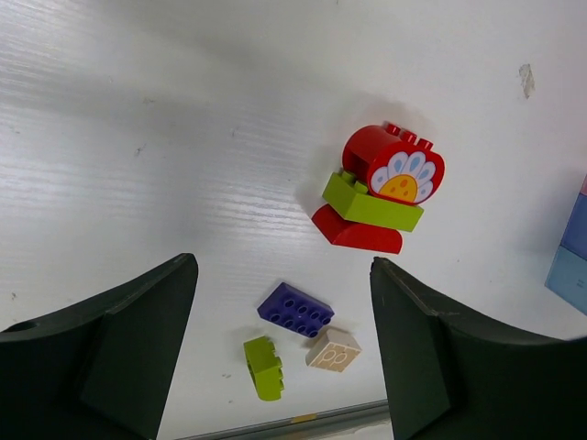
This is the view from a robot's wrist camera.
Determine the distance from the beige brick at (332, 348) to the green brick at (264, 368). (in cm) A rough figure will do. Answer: Roughly 7 centimeters in a straight line.
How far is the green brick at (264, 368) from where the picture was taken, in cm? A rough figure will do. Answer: Around 28 centimeters.
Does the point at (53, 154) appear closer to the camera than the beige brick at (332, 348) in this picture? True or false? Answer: True
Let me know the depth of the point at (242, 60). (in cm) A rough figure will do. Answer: The camera is 18 centimeters from the point at (242, 60).
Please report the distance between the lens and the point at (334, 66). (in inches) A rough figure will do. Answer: Somewhere near 8 inches.
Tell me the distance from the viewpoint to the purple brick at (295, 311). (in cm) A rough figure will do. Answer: Around 28 centimeters.
